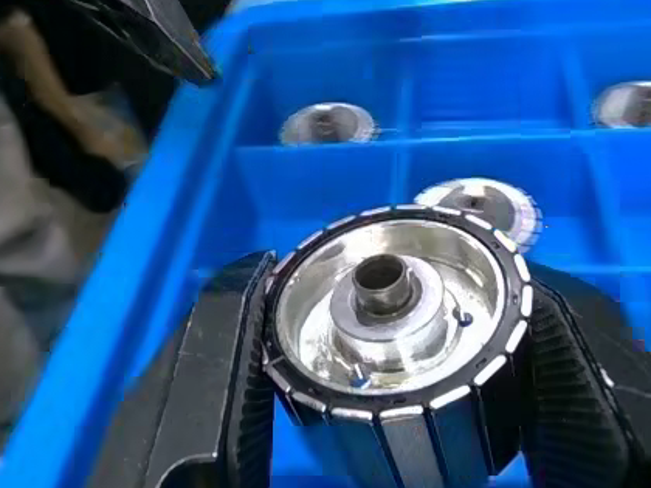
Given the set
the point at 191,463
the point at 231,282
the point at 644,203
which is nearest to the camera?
the point at 191,463

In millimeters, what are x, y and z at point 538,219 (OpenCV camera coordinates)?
(64, -7, 183)

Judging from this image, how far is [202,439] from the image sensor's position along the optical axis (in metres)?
0.062

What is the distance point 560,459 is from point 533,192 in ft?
0.399

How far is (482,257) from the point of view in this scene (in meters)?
0.087

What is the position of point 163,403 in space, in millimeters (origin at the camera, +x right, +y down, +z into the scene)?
(-17, 17, 67)

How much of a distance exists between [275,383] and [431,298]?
0.023m

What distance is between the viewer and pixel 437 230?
92 millimetres

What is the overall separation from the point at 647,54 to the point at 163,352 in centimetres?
19.0

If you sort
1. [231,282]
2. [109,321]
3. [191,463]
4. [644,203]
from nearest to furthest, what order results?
1. [191,463]
2. [231,282]
3. [109,321]
4. [644,203]

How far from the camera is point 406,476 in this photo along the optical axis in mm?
82

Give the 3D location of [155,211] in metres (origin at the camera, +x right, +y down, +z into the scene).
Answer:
(-0.042, -0.008, 0.152)

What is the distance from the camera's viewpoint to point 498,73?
0.207m

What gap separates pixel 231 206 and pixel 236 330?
0.109 metres

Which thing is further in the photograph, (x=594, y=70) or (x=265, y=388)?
(x=594, y=70)

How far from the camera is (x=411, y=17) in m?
0.199

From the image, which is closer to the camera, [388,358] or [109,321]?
[388,358]

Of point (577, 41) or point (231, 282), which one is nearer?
point (231, 282)

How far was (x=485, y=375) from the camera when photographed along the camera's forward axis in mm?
73

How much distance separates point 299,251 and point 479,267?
1.06 inches

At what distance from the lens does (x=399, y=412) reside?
72 mm

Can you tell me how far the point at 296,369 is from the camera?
79 mm
